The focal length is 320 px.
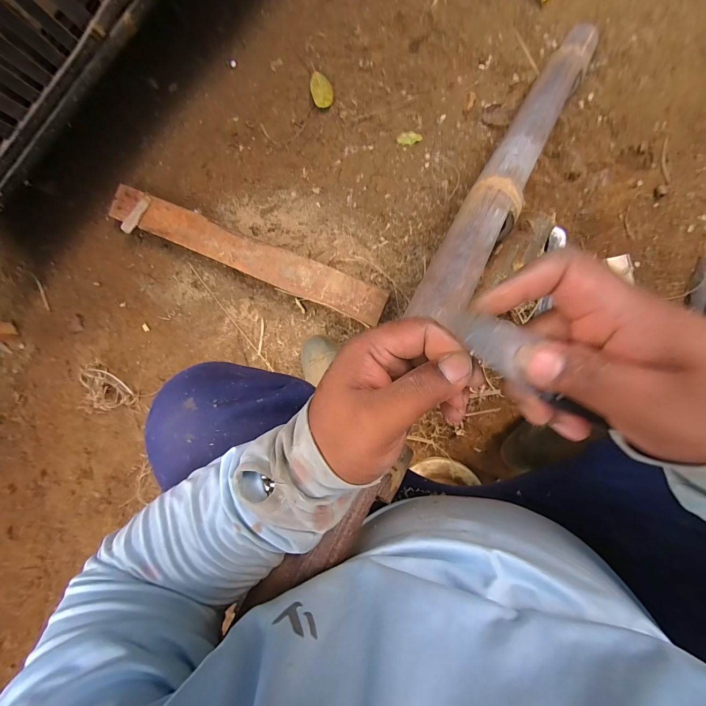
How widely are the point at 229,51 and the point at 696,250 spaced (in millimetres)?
1175

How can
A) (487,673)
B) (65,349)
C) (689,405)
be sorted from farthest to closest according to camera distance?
(65,349) → (487,673) → (689,405)

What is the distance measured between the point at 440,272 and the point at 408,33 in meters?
0.724

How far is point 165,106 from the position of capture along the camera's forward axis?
0.805 metres

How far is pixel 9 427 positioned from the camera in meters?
0.927

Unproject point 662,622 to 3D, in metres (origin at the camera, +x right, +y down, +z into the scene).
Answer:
(0.265, 0.231, 0.273)

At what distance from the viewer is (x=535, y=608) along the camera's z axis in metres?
0.208

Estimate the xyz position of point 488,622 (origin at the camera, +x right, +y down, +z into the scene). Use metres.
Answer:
(0.083, 0.164, 0.194)

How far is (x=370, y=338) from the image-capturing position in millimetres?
184

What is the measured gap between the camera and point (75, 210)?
85.3 cm

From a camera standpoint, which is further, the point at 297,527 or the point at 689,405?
the point at 297,527

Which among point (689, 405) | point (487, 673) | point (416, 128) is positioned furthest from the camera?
point (416, 128)

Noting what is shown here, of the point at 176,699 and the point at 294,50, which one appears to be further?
the point at 294,50

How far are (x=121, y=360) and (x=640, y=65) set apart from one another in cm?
136.5

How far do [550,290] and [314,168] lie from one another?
2.441ft

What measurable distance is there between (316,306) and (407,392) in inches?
24.28

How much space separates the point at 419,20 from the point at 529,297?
93.9 centimetres

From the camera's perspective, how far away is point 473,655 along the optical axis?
0.176 metres

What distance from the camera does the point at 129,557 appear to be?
230mm

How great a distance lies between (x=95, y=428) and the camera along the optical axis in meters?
0.837

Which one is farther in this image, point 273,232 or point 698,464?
point 273,232

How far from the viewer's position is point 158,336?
2.658ft

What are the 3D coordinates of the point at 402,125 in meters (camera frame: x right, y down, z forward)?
(0.110, -0.512, 0.719)
